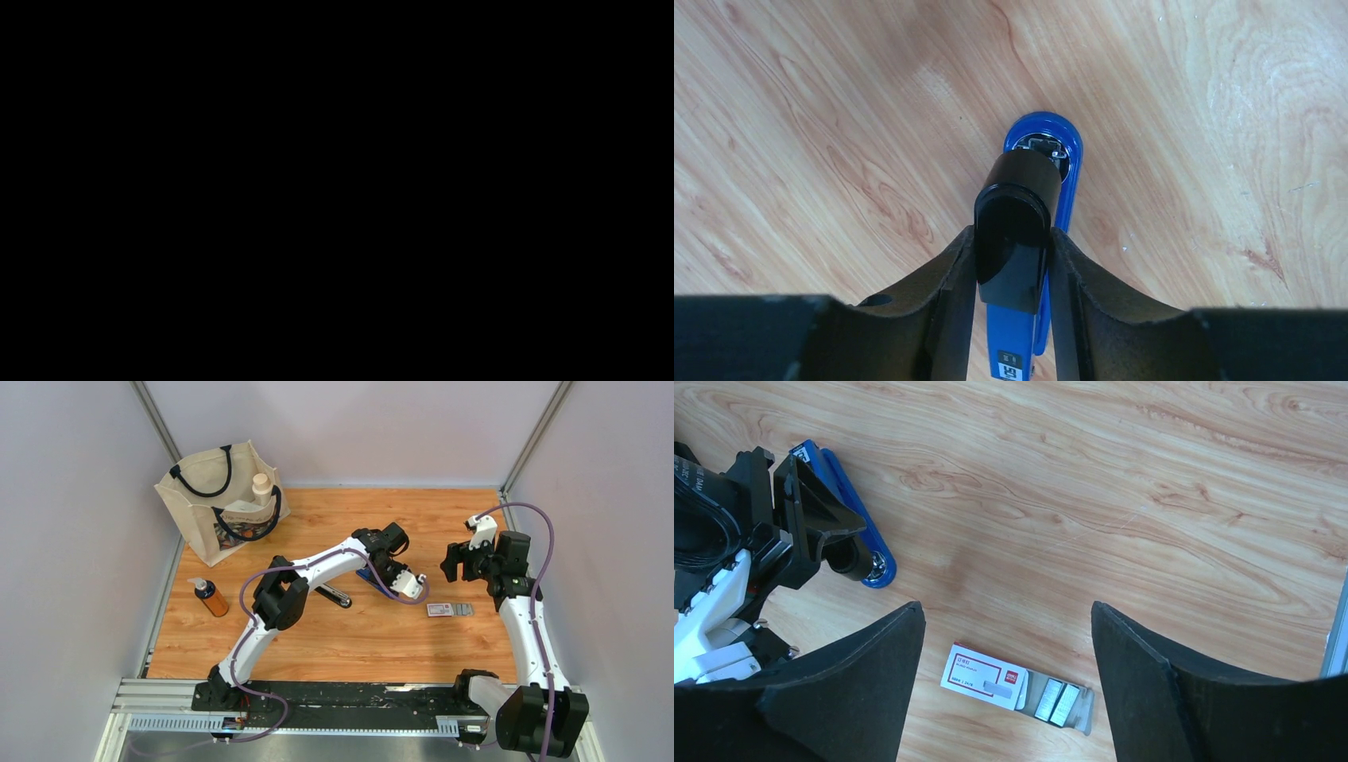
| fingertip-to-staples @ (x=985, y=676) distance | 17 centimetres |
